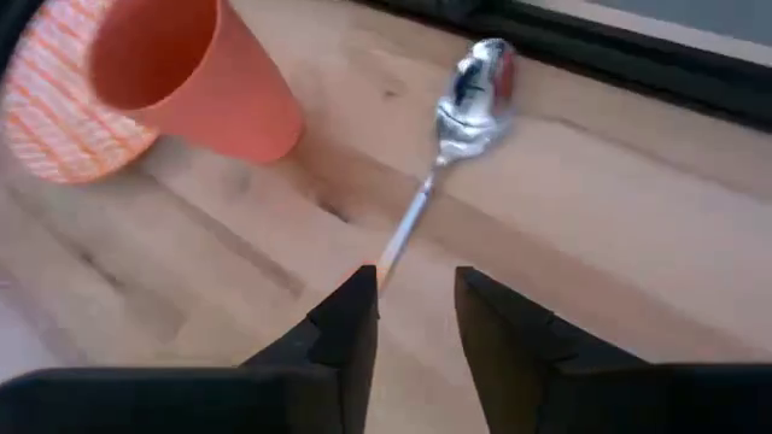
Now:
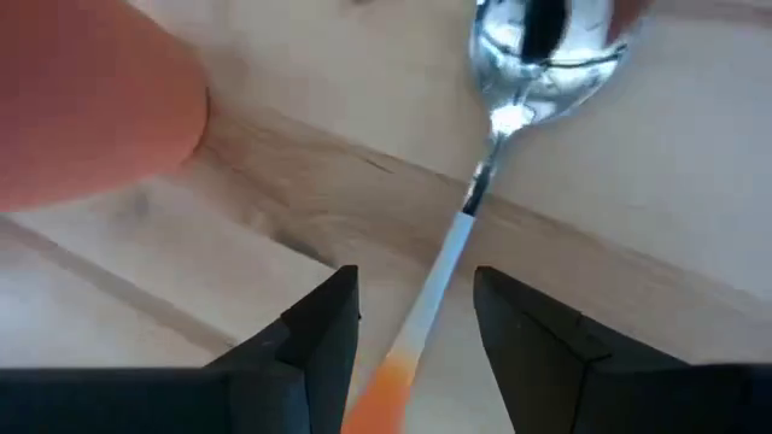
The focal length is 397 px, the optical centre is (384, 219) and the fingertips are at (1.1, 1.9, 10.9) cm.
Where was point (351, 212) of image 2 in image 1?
[363, 193]
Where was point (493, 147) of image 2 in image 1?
[440, 164]
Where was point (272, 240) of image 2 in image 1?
[318, 206]
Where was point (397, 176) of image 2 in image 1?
[390, 176]
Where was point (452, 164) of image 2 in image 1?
[419, 171]
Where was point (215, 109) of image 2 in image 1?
[304, 134]
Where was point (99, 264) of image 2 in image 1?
[211, 214]
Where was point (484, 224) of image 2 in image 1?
[431, 202]
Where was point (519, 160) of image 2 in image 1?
[452, 173]
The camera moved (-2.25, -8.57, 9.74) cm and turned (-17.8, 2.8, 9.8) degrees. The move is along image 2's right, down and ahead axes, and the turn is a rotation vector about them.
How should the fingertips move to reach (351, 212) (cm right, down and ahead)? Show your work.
Same point in image 1: (363, 193)
Lens distortion: small
With the camera's turn undone = (363, 193) rotated by (17.8, -2.8, -9.8) degrees = (326, 69)
Disparity in y = 69 - 212 = -143 px
Pixels from centre = 69 - 219 = -150 px
Depth = (focal length * move down - pixels from centre * move ahead) / disparity = (397 * (-8.57) - (-150) * 9.74) / (-143) = (-3402.29 - (-1461)) / (-143) = -1941.29 / (-143) = 13.6 cm
Right of the camera = (x - centre x) * depth / focal length = (351 - 384) * 13.6 / 397 = -1.1 cm
Down from the camera = (y - centre y) * depth / focal length = (212 - 219) * 13.6 / 397 = -0.2 cm
Offset = (right, down, depth) - fingertips = (-1.1, -0.2, 13.6) - (1.1, 1.9, 10.9) = (-2.2, -2.1, 2.7) cm
Between the fingers? no
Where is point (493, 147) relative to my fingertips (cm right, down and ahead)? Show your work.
Same point in image 1: (440, 164)
Lens distortion: small
With the camera's turn undone = (440, 164) rotated by (17.8, -2.8, -9.8) degrees = (403, 21)
Disparity in y = 21 - 147 = -126 px
Pixels from centre = 21 - 219 = -198 px
Depth = (focal length * move down - pixels from centre * move ahead) / disparity = (397 * (-8.57) - (-198) * 9.74) / (-126) = (-3402.29 - (-1928.52)) / (-126) = -1473.77 / (-126) = 11.7 cm
Right of the camera = (x - centre x) * depth / focal length = (493 - 384) * 11.7 / 397 = 3.2 cm
Down from the camera = (y - centre y) * depth / focal length = (147 - 219) * 11.7 / 397 = -2.1 cm
Offset = (right, down, depth) - fingertips = (3.2, -2.1, 11.7) - (1.1, 1.9, 10.9) = (2.1, -4.0, 0.8) cm
Between the fingers? no
